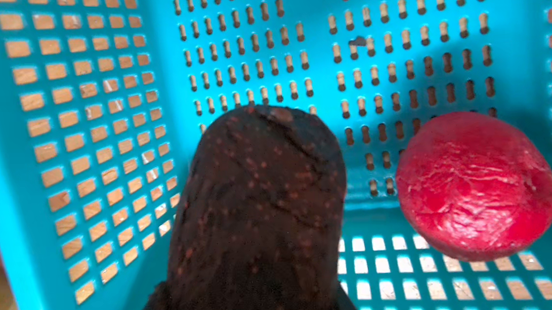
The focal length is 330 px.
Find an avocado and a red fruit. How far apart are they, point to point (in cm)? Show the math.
Avocado: at (257, 230), depth ≈ 7.4 cm
Red fruit: at (476, 185), depth ≈ 12.9 cm
Offset in the image plane ≈ 8.8 cm
Depth offset = 12.9 - 7.4 = 5.5 cm
Distance = √(offset in the image plane² + depth offset²) = √(8.8² + 5.5²) = 10.4 cm
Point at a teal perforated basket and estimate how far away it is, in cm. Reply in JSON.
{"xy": [95, 28], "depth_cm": 17.6}
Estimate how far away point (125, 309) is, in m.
0.170
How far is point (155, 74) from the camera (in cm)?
20.7
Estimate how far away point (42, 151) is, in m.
0.147
